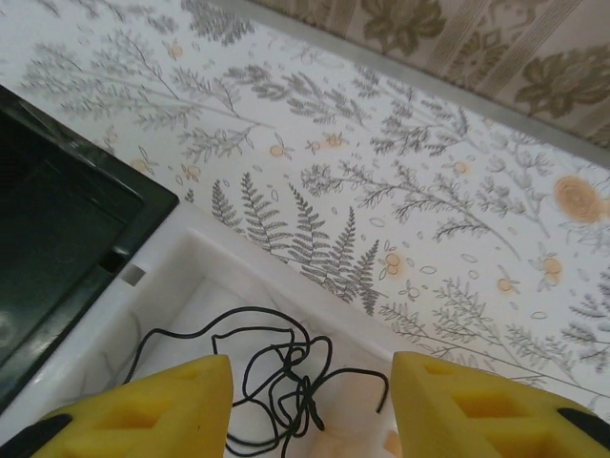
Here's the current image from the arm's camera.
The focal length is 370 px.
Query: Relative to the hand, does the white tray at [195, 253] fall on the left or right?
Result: left
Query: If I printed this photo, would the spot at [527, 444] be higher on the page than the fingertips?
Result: no
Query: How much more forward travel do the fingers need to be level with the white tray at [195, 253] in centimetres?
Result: 7.6
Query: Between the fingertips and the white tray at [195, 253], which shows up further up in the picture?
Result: the white tray at [195, 253]
